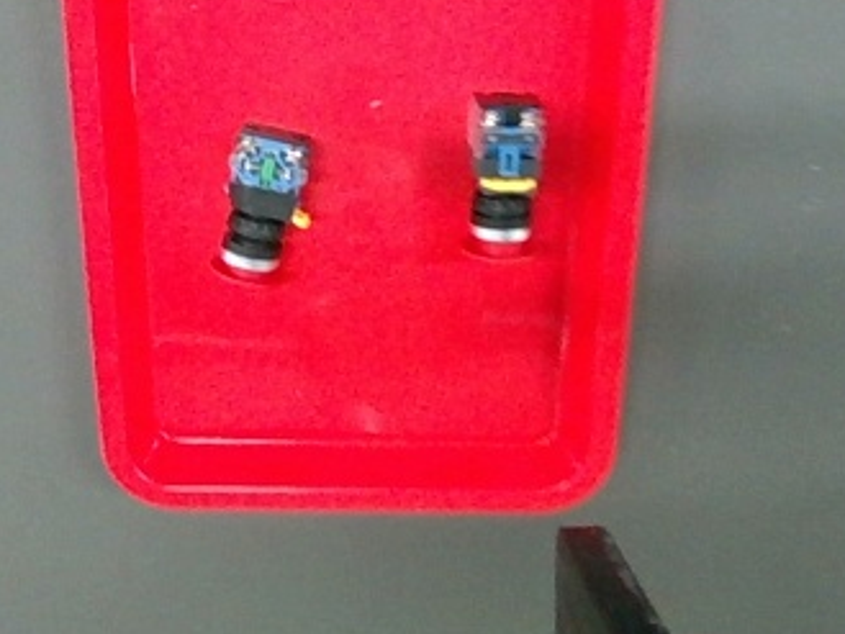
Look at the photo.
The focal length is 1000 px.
Prompt: What's the left-right separation from the fingertips to the red tray near (x=365, y=463)? A rough figure will do.
Response: Right by 28 mm.

Prompt: distance camera the red tray near (x=365, y=463)
A rough figure will do.
Response: Approx. 534 mm.

